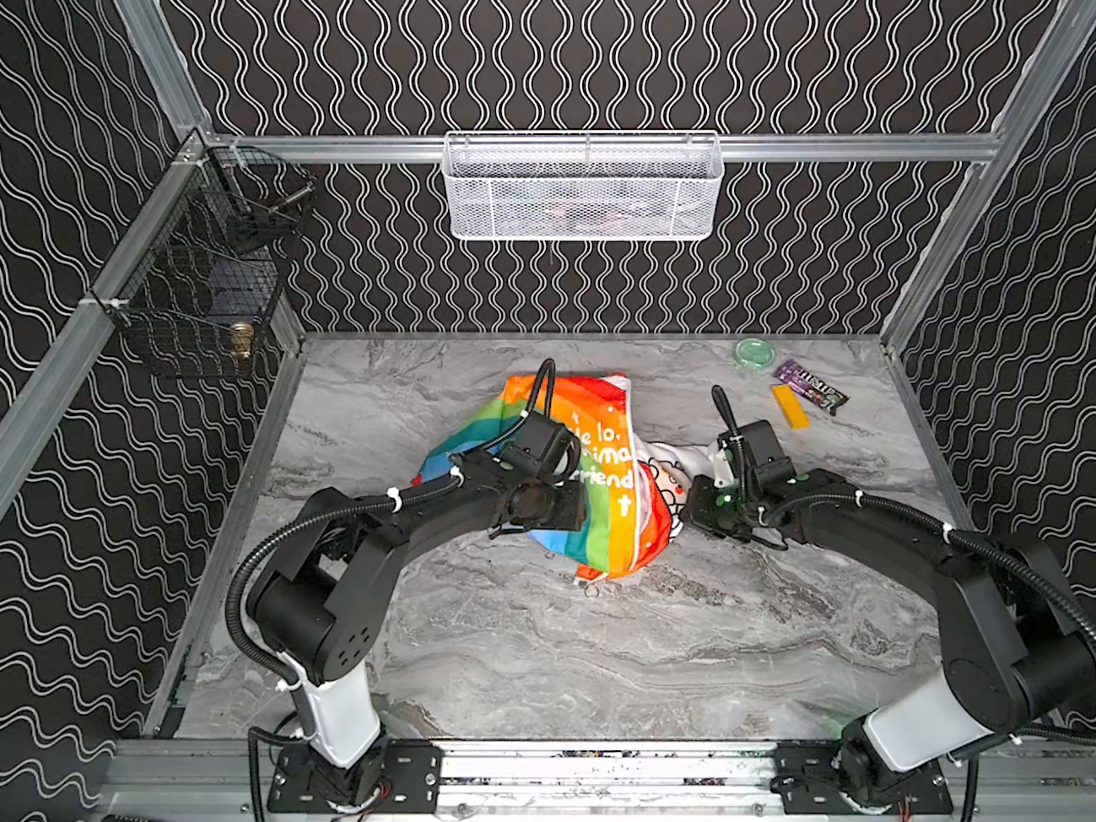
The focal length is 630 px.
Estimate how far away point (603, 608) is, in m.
0.891
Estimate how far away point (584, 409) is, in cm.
97.8
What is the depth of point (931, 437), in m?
1.138
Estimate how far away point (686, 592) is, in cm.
90.8
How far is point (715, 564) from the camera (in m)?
0.932
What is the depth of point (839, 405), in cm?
110.8
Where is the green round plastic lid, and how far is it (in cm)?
(753, 351), 118.2 cm
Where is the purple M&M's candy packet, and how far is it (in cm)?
(806, 382), 113.4 cm
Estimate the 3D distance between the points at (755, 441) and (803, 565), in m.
0.308
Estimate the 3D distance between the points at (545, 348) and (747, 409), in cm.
39.2
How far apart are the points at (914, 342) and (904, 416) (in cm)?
19.7
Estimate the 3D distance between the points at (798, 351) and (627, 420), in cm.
45.5
